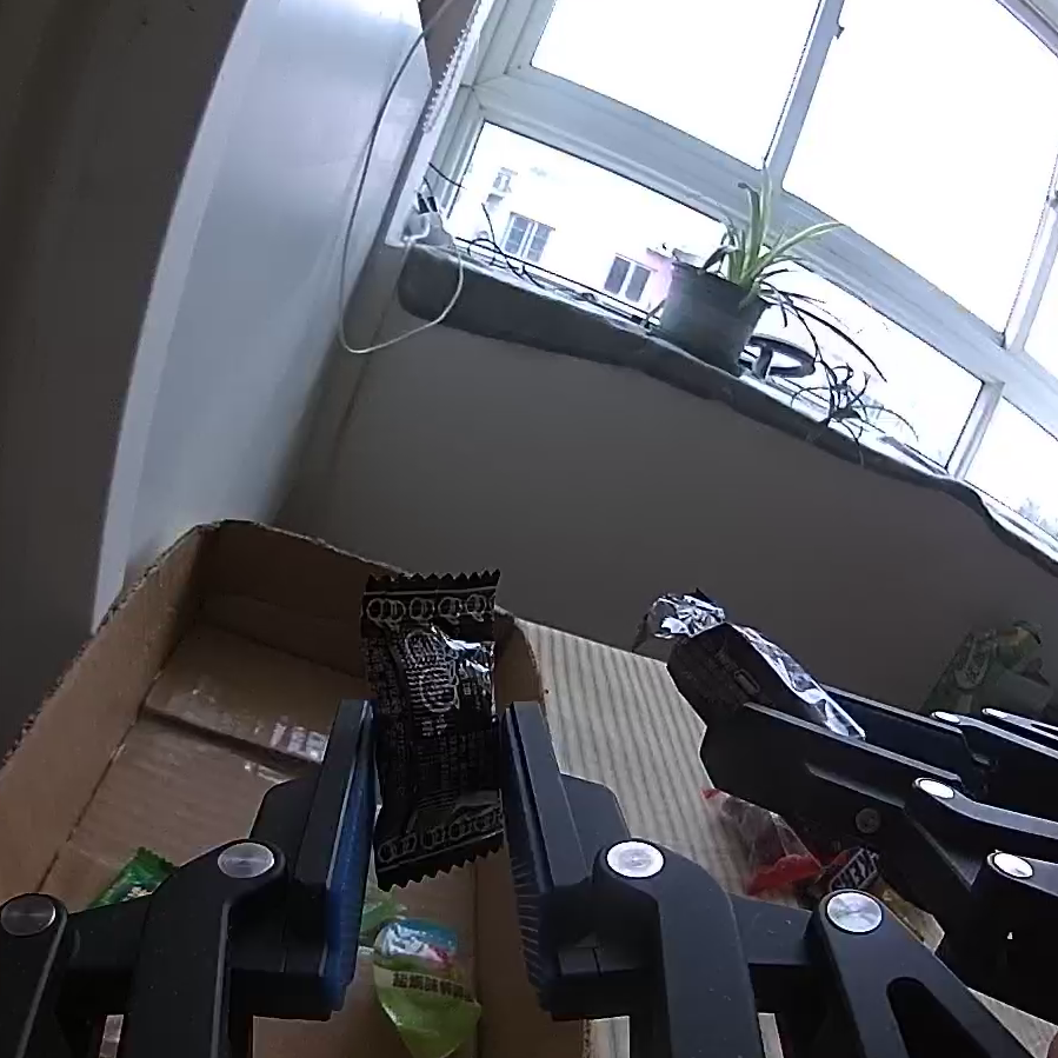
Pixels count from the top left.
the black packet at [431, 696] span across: 1.9 centimetres.
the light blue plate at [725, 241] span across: No light blue plate in this image.
